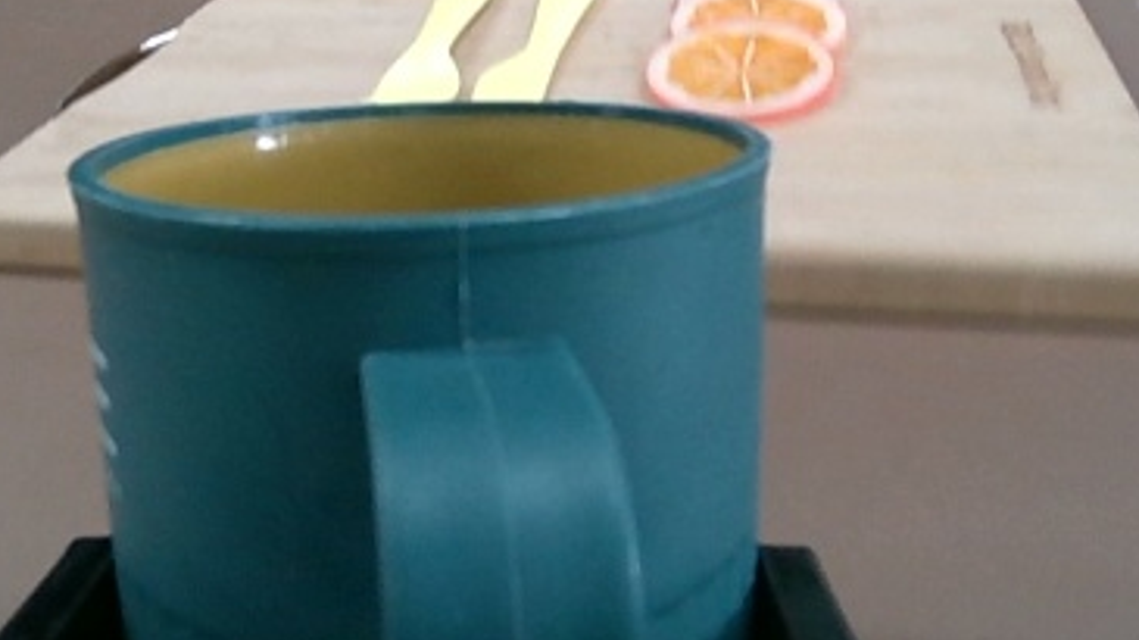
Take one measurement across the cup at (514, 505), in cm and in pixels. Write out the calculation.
Actual size ≈ 6.4 cm
Edge pixels: (110, 505), (756, 505)
Size in the image = 756 - 110 = 646 px
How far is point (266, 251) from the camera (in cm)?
10.0
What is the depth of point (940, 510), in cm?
22.2
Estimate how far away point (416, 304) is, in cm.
9.9
